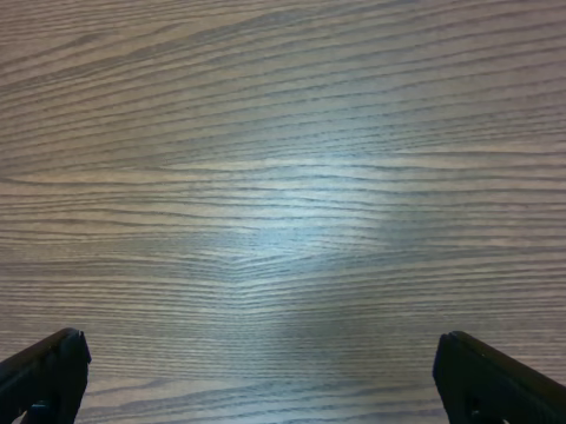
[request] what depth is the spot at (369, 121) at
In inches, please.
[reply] Around 11.3 inches
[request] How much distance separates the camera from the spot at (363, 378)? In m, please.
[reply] Around 0.271 metres
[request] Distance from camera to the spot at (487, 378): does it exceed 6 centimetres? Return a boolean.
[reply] True
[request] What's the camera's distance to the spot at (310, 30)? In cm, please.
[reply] Around 29.8 centimetres
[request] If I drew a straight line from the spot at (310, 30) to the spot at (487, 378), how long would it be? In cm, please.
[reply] Around 28.2 centimetres
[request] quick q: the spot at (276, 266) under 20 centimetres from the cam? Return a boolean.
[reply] False
